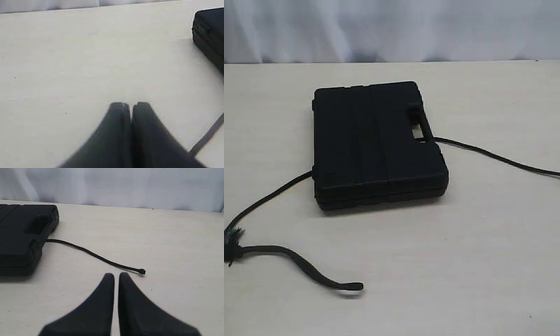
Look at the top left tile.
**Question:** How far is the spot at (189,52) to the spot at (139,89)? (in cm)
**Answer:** 11.6cm.

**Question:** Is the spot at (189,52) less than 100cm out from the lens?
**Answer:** Yes.

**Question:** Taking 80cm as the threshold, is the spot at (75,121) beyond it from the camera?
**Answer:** No.

